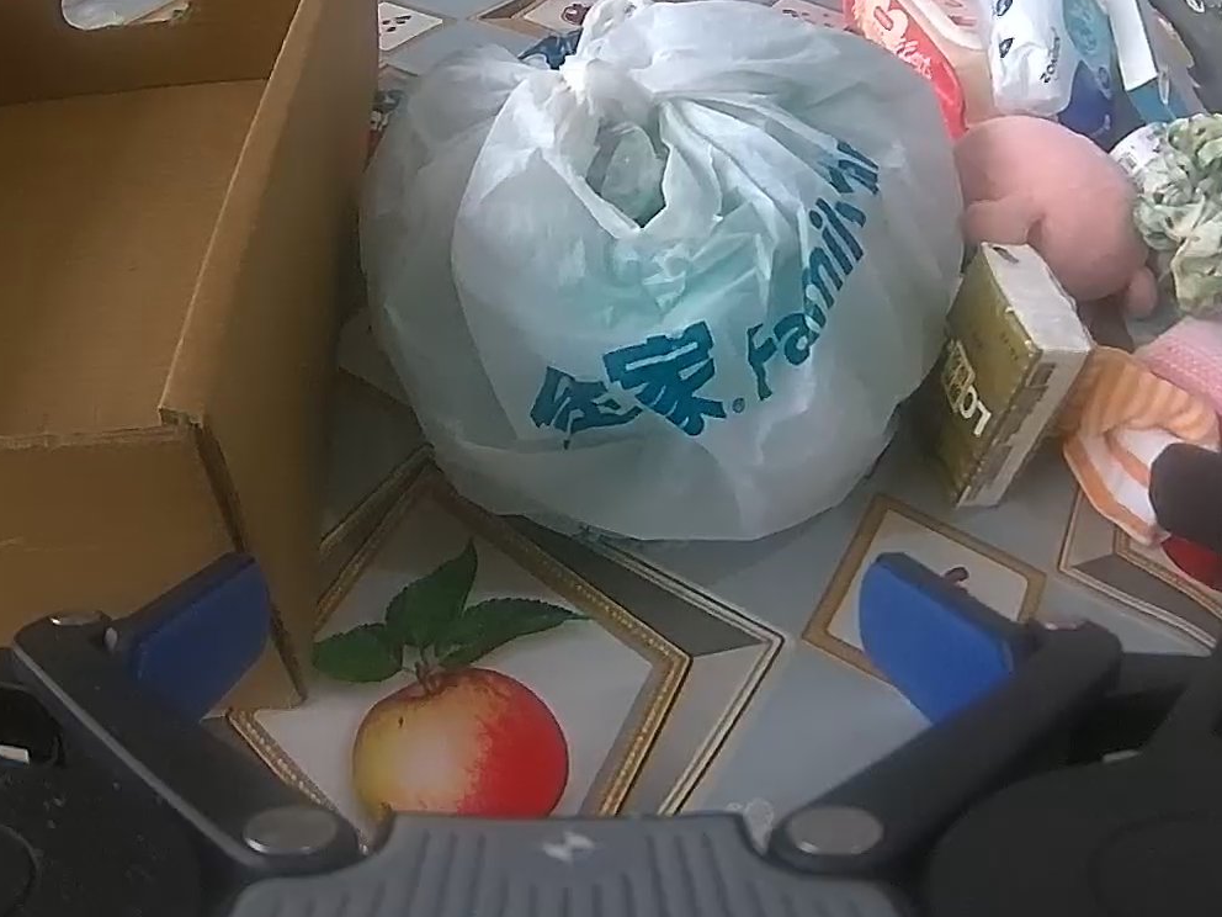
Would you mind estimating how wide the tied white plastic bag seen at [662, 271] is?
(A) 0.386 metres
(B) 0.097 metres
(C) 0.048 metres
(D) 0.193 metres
(D)
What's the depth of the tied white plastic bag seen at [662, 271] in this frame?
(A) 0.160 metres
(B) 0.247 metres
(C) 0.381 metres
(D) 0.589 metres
(B)
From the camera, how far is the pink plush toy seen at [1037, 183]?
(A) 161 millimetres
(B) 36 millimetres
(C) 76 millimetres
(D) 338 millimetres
(D)
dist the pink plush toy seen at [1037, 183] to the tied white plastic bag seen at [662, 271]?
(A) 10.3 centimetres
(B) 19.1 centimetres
(B)
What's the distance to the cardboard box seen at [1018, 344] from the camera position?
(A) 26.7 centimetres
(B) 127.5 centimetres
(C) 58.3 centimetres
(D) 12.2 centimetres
(A)
